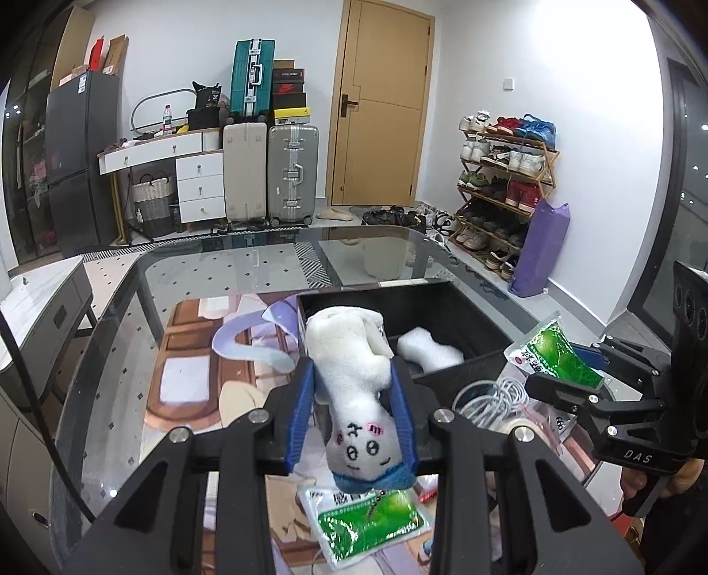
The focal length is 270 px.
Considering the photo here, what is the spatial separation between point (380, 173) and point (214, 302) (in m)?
2.446

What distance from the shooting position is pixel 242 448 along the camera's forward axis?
0.062m

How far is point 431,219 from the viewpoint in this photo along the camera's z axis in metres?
2.098

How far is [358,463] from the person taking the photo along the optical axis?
0.092 metres

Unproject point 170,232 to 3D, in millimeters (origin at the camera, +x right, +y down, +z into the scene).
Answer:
(-1374, -461, 1680)

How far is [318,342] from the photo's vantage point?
12.1 centimetres

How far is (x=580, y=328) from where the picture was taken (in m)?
1.132

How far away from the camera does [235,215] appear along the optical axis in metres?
1.768

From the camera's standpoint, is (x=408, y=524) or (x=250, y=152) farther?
(x=250, y=152)

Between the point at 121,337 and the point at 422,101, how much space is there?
2.856 metres

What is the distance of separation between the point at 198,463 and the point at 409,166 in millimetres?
2838

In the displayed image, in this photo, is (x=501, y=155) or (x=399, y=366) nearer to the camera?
(x=399, y=366)

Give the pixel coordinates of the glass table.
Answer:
(199, 270)

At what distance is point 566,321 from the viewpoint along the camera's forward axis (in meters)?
1.174

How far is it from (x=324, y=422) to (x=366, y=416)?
0.322ft

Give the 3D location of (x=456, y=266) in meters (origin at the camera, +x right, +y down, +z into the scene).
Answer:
(0.227, -0.060, 0.565)

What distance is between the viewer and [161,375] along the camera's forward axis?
0.753 feet

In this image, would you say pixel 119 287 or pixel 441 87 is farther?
pixel 441 87
